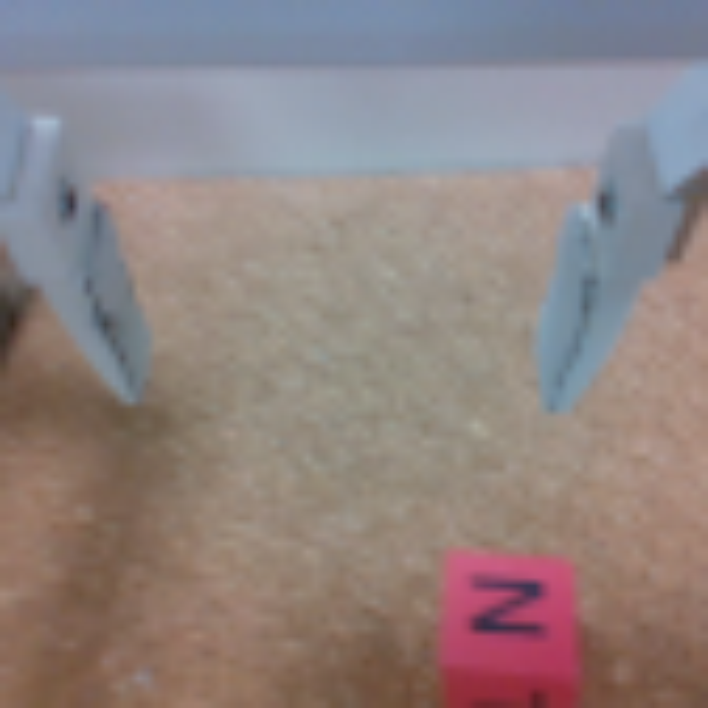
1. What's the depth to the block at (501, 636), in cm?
About 23.3 cm.
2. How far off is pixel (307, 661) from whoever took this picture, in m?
0.267 m, roughly.
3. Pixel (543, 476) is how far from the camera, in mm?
It's about 306 mm away.
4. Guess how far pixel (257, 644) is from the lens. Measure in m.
It's 0.272 m away.
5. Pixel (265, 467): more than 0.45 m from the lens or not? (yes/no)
No.
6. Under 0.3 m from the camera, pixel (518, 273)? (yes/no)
No.
